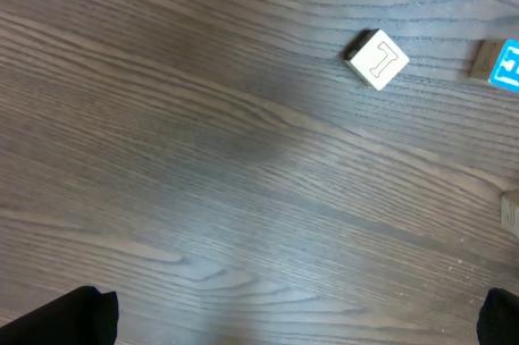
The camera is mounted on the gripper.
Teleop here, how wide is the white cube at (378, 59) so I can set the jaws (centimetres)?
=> Around 3 cm, I'd say.
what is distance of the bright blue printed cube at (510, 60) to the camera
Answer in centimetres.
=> 25 cm, roughly.
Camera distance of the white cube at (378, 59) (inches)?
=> Maybe 10 in.
